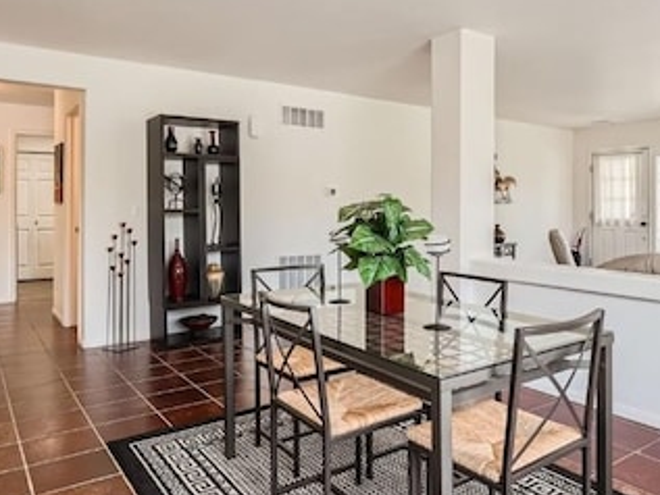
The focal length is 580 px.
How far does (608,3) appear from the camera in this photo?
315 cm

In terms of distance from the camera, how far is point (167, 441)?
10.3 feet

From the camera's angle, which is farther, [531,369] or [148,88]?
[148,88]

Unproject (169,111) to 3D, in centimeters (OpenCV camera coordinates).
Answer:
(-140, -124, 533)

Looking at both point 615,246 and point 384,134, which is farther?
point 615,246

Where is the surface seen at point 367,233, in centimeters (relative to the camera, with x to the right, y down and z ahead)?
(17, -6, 238)

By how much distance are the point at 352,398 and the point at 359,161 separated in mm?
4474

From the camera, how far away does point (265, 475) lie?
8.89 ft

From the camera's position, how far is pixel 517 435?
1842 mm

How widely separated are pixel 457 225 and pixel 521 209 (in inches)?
194

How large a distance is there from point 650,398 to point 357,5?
282 cm

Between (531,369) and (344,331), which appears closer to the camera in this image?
(531,369)

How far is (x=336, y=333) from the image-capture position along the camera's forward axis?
225cm

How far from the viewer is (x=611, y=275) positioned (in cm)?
317

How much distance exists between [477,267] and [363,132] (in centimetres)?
311

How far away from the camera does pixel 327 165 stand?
6.25 meters

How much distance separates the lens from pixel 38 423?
11.4 feet

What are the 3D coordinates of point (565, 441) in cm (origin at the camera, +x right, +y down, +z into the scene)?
(77, 62, 183)

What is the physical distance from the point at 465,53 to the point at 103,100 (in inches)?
120

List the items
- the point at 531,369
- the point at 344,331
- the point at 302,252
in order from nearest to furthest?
1. the point at 531,369
2. the point at 344,331
3. the point at 302,252

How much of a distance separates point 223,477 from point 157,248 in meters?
2.85

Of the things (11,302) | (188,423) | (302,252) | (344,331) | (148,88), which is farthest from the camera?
(11,302)

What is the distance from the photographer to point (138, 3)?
11.6 ft
